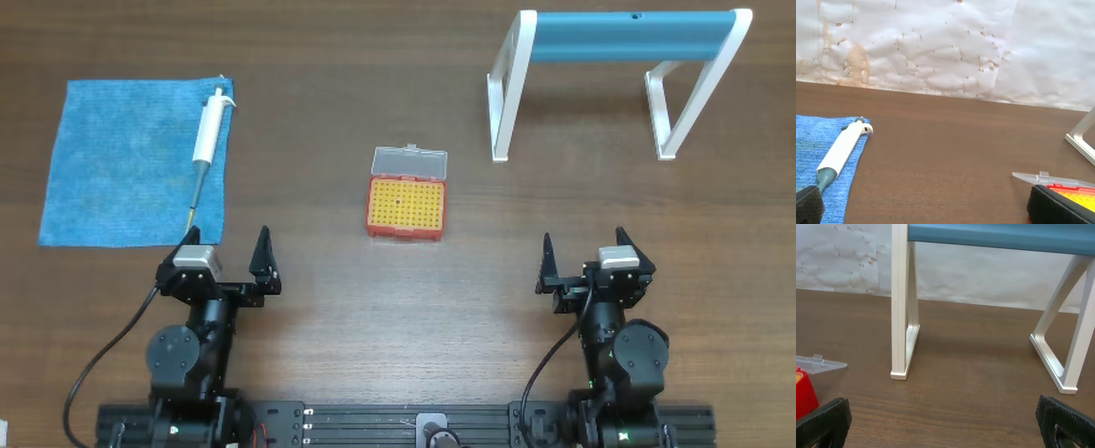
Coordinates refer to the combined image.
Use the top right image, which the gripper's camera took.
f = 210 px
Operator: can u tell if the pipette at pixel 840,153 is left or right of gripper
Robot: left
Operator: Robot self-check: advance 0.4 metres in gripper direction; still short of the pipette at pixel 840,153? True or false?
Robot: false
